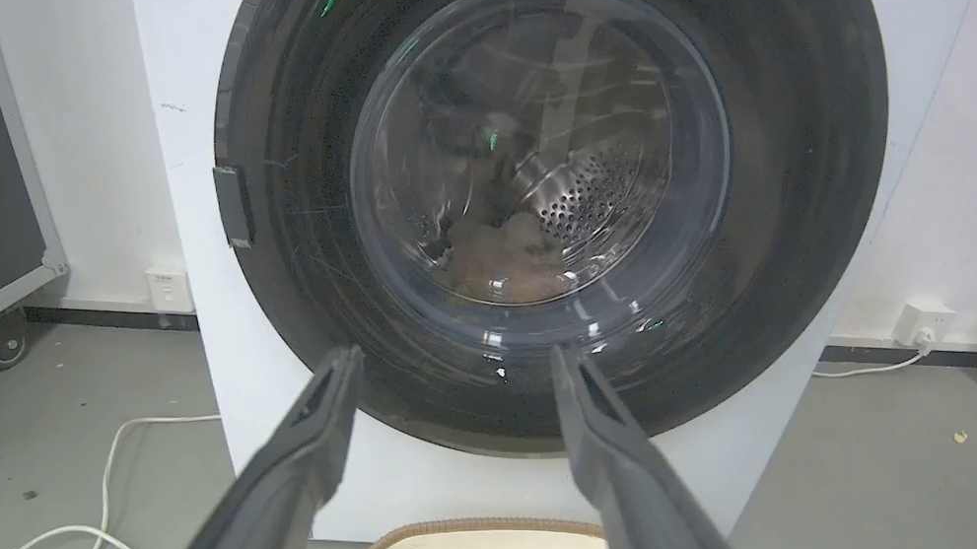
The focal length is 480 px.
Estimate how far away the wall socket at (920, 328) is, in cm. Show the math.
True size ≈ 10.9 cm
Edges: (912, 346), (935, 301)
Size in pixels = √((935 - 912)² + (346 - 301)²) = 51 px
Distance from the camera = focal length × true size / size in pixels = 480 × 10.9 / 51 = 102.6 cm
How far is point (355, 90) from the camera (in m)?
0.362
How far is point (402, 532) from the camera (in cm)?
49.0
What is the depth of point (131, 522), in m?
0.661
